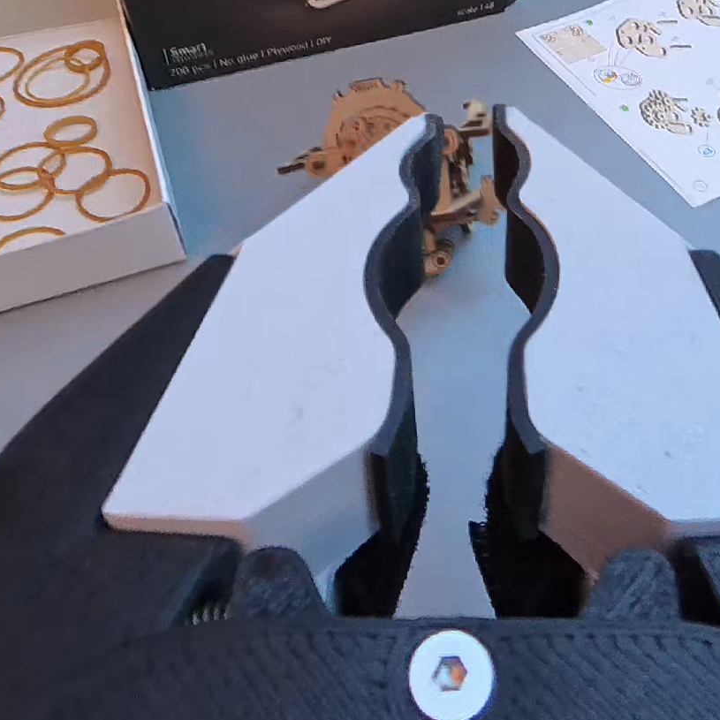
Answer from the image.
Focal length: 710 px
Input: From where this photo was taken, how far away is the surface at x=403, y=64, in inches? A rough figure will do.
Output: 13 in, roughly.
Input: How far off is the surface at x=25, y=255 from whoever took this picture, in inches? A rough figure will do.
Output: Somewhere near 10 in.
Input: Tell me how far into the scene the surface at x=63, y=507 sits, measured from the camera. [inches] A rough figure will do.
Output: 3 in.
Input: Does the surface at x=204, y=393 fall at a range of less than 2 in from the camera? True or false?
Output: false
Input: How far off is the surface at x=32, y=593 from whoever took this picture, in inches? A rough figure will do.
Output: About 3 in from the camera.
Input: Would the surface at x=697, y=602 be more than 1 in from the camera in this shot? True or false?
Output: true
Input: Can you estimate how far the surface at x=25, y=255 is from the surface at x=697, y=602, in inches? A rough figure will do.
Output: About 9 in apart.
